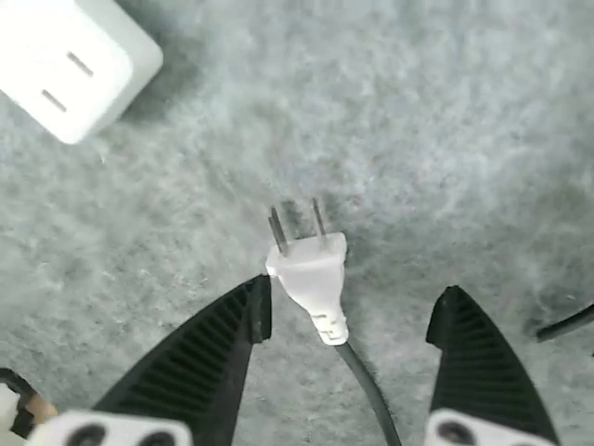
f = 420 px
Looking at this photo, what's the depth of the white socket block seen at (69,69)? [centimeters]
Maybe 9.6 cm.
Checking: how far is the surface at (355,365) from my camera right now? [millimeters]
I'd say 161 mm.
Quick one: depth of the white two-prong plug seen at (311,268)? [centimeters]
About 12.9 cm from the camera.
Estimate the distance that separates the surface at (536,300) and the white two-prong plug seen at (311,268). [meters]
I'd say 0.077 m.
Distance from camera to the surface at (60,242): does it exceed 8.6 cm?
Yes.
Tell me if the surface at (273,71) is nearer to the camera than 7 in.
Yes.
